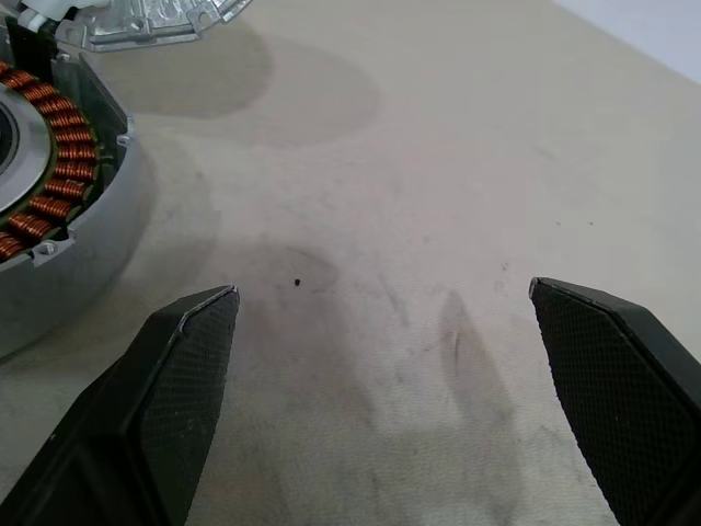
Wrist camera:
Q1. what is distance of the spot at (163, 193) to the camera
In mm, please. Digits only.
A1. 127

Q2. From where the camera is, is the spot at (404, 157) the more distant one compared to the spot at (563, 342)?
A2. yes

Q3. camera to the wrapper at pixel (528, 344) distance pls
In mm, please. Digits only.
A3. can't see any wrapper

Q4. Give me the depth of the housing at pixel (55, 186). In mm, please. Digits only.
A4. 92

